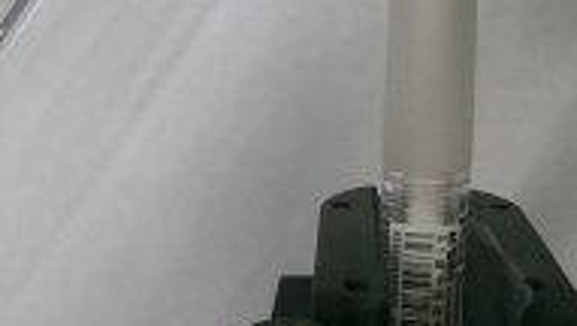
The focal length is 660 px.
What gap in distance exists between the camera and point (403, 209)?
0.087 meters

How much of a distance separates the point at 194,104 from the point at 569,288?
0.106 m

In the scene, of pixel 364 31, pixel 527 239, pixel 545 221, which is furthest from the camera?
pixel 364 31

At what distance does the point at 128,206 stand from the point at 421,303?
91 millimetres

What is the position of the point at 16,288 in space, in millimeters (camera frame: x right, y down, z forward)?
(-63, 30, 159)

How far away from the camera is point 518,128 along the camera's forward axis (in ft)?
0.480

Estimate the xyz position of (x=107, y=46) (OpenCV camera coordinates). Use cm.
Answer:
(-4.4, -2.8, 17.2)

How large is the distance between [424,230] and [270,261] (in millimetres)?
68

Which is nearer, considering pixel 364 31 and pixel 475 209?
pixel 475 209

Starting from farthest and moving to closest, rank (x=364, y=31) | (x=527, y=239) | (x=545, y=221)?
(x=364, y=31)
(x=545, y=221)
(x=527, y=239)

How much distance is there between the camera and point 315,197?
151 millimetres

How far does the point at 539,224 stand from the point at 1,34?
140 millimetres

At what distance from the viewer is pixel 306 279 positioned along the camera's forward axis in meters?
0.091

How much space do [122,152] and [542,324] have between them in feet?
0.375

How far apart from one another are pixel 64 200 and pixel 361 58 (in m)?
0.078

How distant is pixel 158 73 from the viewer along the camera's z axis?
16.7cm

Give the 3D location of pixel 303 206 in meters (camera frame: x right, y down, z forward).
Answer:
(0.004, 0.010, 0.151)

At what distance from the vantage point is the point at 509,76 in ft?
0.492

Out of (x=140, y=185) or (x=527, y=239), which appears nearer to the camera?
(x=527, y=239)

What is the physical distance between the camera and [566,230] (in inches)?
5.42

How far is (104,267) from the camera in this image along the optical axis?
0.157 metres

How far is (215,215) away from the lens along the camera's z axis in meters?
0.155

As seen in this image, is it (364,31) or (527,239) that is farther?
(364,31)
